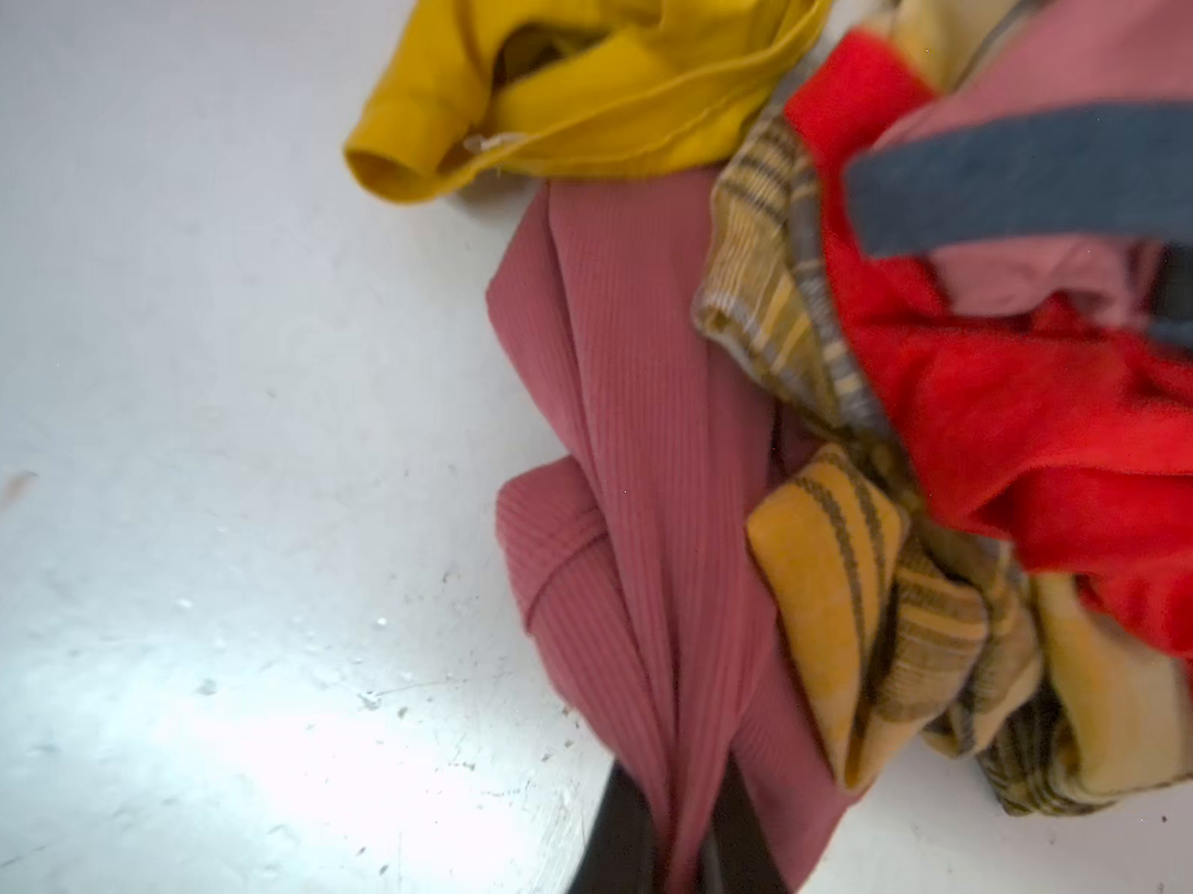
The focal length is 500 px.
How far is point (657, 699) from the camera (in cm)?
8.1
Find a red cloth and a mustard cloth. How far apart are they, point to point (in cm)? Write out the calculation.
Red cloth: pixel (1165, 476), depth ≈ 9.8 cm
Mustard cloth: pixel (548, 88), depth ≈ 13.6 cm
Offset across the image ≈ 16.2 cm
Depth offset = 13.6 − 9.8 = 3.8 cm
Total distance = √(offset across the image² + depth offset²) = √(16.2² + 3.8²) = 16.6 cm
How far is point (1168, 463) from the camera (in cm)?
9.5
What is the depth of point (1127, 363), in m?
0.097
